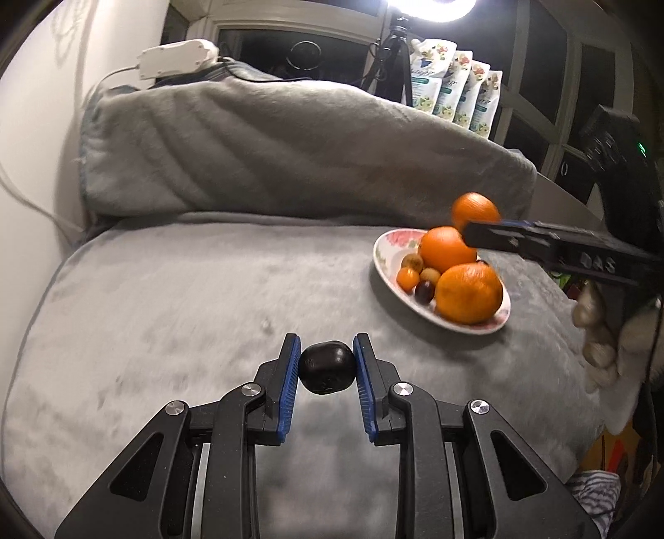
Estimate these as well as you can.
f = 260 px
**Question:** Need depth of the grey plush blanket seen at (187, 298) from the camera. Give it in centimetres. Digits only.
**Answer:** 21.3

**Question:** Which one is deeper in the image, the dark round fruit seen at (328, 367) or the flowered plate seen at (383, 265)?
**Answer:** flowered plate

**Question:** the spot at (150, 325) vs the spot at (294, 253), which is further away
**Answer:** spot at (294, 253)

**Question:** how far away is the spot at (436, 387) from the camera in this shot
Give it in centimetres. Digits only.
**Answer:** 18.0

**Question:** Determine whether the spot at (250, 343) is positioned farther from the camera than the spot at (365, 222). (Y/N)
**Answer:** N

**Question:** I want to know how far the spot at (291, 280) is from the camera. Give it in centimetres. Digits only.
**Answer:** 26.0

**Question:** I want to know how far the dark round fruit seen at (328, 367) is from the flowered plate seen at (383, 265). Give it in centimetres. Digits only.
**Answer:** 18.0

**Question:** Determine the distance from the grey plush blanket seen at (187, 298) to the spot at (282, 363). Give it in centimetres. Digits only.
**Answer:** 16.4

